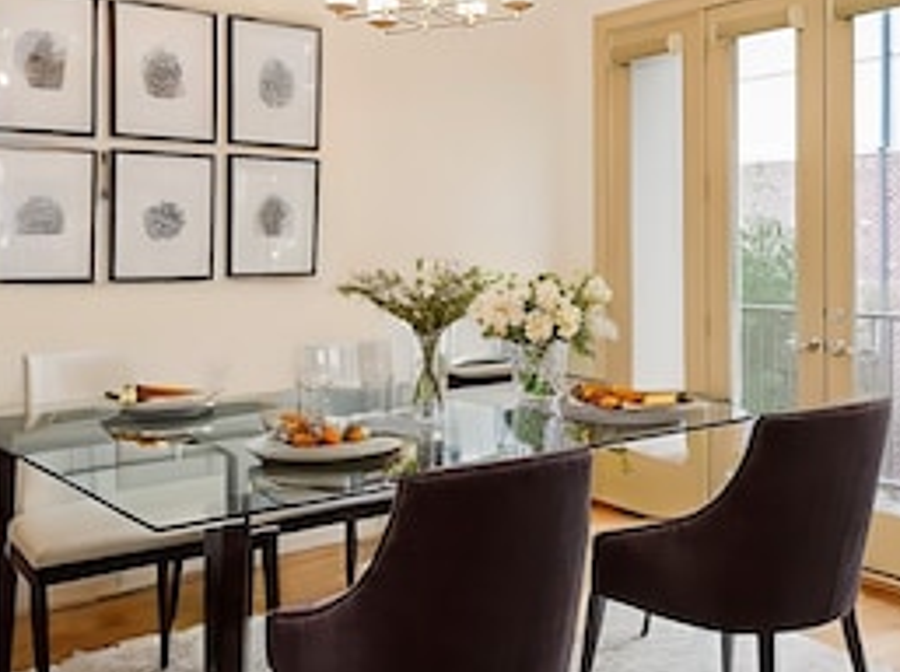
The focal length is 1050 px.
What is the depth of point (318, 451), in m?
2.191
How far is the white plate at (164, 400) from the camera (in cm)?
267.6
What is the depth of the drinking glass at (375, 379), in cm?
301.6
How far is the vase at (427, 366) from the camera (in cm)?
276.2
